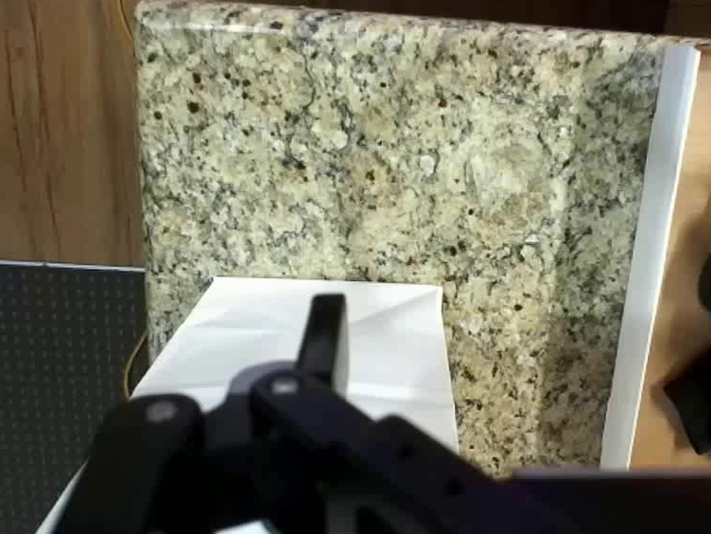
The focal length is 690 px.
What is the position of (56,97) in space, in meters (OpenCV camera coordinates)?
(-0.519, -0.295, 1.251)

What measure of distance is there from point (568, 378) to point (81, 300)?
3.679 ft

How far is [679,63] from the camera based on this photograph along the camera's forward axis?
37.9 cm

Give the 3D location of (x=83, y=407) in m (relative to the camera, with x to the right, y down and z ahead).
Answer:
(-0.544, 0.282, 1.452)

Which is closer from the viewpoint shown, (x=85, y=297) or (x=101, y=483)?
(x=101, y=483)

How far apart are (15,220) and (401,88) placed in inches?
44.53

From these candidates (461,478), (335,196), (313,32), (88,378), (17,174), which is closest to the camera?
(461,478)

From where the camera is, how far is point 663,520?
86 millimetres

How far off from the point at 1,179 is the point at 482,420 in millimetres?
1131

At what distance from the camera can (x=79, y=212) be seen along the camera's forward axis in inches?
52.16

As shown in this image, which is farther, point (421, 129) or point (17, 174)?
point (17, 174)

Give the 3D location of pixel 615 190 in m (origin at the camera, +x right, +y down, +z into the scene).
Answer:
(0.165, -0.048, 0.426)

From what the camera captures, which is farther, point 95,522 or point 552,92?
point 552,92

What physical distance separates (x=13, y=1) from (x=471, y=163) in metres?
1.07

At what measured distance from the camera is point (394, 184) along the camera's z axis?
0.43 m

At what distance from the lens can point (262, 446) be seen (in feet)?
0.38

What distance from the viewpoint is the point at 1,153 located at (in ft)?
4.23

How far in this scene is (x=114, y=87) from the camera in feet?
4.07

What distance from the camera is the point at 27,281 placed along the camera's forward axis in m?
1.36

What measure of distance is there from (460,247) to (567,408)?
14.2cm

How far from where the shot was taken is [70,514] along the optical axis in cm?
9.0

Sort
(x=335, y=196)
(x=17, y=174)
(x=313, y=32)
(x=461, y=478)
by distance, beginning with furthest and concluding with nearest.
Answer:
1. (x=17, y=174)
2. (x=335, y=196)
3. (x=313, y=32)
4. (x=461, y=478)

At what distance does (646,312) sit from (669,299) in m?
0.02
